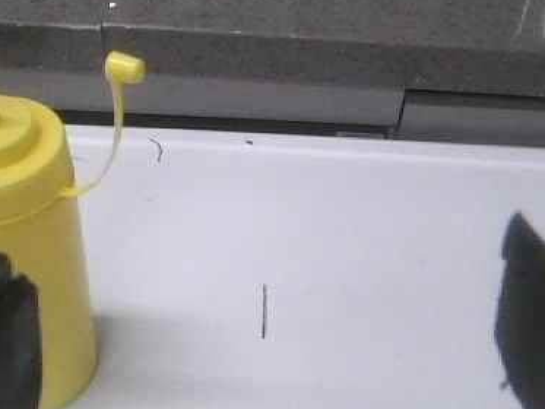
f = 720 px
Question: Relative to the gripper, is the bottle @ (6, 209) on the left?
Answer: Yes.

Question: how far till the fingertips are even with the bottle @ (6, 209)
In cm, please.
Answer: 15.0 centimetres.

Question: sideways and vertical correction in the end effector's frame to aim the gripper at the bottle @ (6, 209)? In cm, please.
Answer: Left by 9.8 centimetres, down by 6.7 centimetres.

